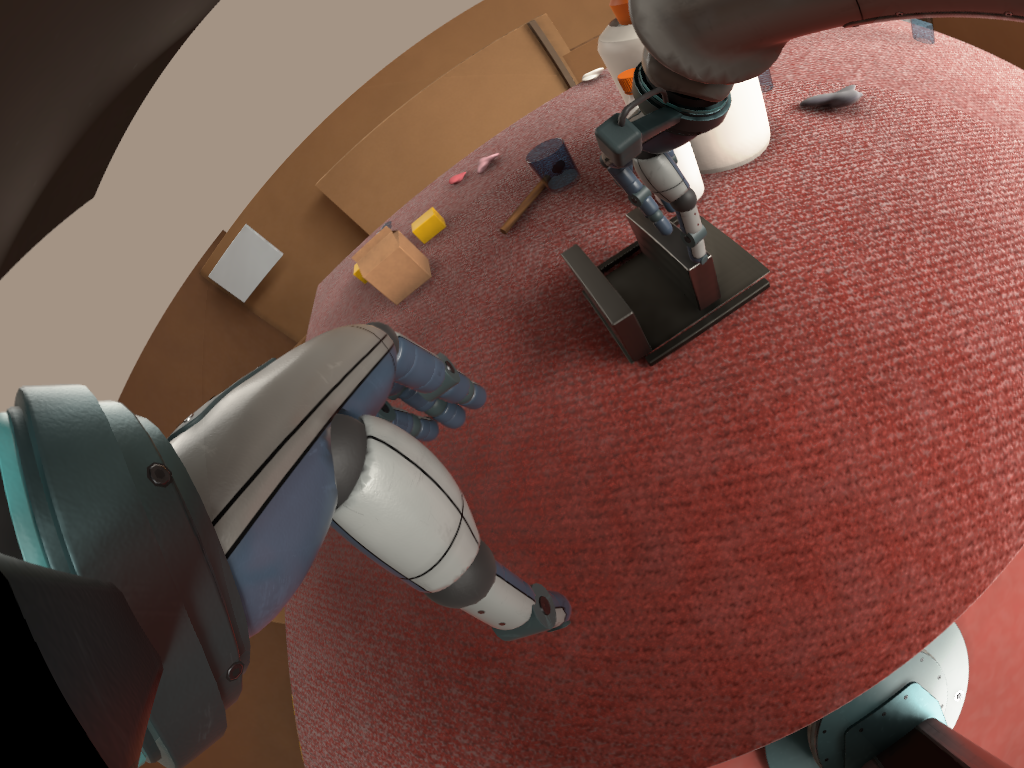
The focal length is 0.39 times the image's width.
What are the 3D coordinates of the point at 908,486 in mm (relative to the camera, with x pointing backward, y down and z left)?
(-178, 76, -293)

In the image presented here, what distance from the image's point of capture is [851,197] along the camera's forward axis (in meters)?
0.296

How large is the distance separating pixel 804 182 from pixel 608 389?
364 mm

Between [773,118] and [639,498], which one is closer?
[639,498]

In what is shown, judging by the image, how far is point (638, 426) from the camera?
1.109 ft

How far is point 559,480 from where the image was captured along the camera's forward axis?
1.168 feet

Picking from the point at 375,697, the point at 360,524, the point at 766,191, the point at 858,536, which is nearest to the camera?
the point at 360,524

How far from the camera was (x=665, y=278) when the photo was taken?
0.397 m

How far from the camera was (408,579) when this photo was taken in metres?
0.086

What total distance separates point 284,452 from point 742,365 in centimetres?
34.7

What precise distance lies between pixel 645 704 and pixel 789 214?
1.629 ft

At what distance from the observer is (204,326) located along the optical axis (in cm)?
170.2

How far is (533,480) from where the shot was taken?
0.371 metres

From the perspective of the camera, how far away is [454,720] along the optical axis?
0.911ft

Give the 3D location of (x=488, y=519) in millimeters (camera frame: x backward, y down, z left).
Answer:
(-376, 135, 23)

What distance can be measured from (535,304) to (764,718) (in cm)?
49.0

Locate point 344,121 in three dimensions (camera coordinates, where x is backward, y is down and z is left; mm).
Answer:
(-1532, -1302, 831)

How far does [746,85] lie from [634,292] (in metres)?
0.316

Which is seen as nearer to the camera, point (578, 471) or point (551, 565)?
point (551, 565)

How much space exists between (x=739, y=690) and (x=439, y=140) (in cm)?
193.3

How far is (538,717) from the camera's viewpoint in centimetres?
24.7

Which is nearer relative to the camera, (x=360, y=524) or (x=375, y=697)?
(x=360, y=524)

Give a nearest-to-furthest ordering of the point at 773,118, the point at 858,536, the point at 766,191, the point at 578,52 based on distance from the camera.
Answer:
the point at 858,536
the point at 766,191
the point at 773,118
the point at 578,52
